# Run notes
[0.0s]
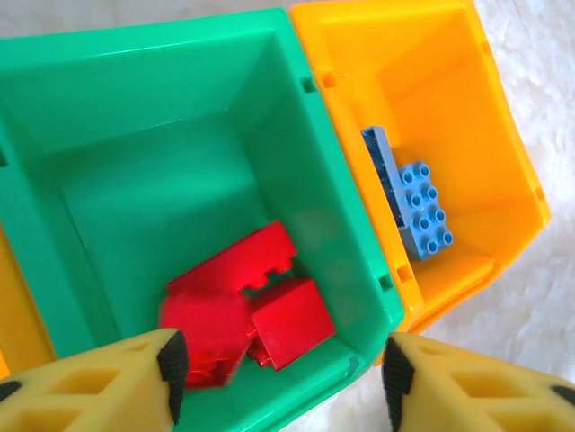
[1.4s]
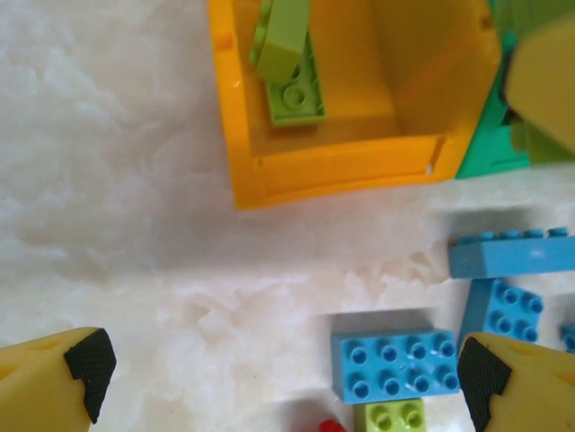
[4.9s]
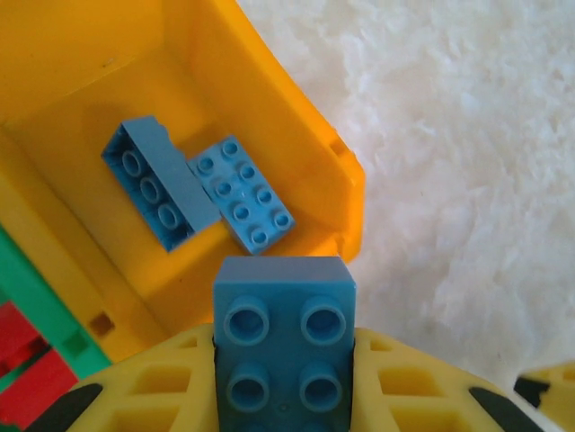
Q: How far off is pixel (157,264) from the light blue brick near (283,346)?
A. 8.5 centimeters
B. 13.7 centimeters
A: B. 13.7 centimeters
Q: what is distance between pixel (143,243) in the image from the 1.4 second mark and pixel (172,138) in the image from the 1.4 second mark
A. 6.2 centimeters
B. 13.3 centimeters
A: A. 6.2 centimeters
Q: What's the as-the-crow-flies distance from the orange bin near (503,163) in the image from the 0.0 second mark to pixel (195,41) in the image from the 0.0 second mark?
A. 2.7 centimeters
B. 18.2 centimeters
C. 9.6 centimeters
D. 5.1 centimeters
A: B. 18.2 centimeters
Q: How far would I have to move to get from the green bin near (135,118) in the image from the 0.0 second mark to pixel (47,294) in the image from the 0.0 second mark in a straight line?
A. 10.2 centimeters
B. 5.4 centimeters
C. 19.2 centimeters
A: A. 10.2 centimeters
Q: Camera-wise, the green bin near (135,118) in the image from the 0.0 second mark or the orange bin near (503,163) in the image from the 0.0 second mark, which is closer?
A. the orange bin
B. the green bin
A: B. the green bin
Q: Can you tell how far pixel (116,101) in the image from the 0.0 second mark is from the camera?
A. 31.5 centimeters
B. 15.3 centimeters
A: B. 15.3 centimeters
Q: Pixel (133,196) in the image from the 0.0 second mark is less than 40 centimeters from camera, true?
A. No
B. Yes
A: B. Yes
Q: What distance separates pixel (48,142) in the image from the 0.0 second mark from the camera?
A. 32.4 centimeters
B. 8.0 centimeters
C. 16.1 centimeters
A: C. 16.1 centimeters
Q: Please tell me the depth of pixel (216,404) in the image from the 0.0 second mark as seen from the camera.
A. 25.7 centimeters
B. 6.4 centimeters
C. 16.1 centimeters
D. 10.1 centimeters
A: C. 16.1 centimeters
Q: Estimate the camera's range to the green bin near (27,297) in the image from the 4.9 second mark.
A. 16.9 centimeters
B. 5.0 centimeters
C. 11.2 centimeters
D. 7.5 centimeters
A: C. 11.2 centimeters
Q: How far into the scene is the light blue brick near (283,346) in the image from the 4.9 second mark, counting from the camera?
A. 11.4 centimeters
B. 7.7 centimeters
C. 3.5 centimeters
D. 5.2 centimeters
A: B. 7.7 centimeters
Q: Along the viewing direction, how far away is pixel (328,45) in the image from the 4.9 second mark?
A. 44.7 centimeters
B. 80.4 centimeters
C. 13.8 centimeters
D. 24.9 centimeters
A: D. 24.9 centimeters
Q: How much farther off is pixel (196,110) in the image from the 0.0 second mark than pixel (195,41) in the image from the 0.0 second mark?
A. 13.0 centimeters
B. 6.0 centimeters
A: B. 6.0 centimeters
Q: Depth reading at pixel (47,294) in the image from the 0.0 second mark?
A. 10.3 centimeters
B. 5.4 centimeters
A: A. 10.3 centimeters
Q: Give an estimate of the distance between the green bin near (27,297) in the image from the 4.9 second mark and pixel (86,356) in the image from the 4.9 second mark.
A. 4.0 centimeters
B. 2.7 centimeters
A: B. 2.7 centimeters
